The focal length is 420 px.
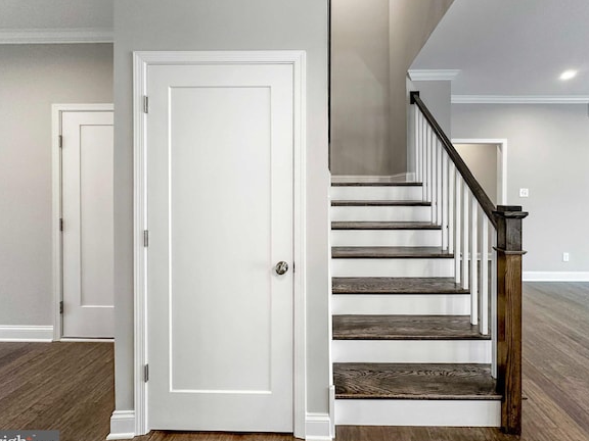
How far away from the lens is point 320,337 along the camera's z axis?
7.31 ft

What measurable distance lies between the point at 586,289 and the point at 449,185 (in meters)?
3.41

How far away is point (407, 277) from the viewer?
3.16 m

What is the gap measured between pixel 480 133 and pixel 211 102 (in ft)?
15.4

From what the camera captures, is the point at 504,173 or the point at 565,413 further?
the point at 504,173

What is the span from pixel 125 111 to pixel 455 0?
219 cm

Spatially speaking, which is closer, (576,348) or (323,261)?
(323,261)

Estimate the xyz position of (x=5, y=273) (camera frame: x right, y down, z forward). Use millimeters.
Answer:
(-2568, 466, 3829)

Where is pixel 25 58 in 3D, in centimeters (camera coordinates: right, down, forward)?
(-237, -143, 375)

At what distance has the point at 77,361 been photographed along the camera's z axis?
3.33 meters

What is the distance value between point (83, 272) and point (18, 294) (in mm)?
618

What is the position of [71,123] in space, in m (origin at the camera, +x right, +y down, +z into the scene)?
(-1.96, -0.86, 3.73)

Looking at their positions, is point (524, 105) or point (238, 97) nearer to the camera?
point (238, 97)

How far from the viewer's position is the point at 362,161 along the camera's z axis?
211 inches

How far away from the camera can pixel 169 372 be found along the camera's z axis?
2.30 m

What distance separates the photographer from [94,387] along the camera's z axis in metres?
2.88

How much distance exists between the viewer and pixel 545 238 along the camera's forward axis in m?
5.76

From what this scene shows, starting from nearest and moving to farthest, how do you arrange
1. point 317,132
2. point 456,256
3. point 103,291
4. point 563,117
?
point 317,132 → point 456,256 → point 103,291 → point 563,117

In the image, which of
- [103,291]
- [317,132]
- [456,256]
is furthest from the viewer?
[103,291]

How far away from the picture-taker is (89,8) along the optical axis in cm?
329

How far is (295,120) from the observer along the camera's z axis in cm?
219

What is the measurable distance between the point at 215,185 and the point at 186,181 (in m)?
0.15

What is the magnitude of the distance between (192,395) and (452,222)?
2223mm
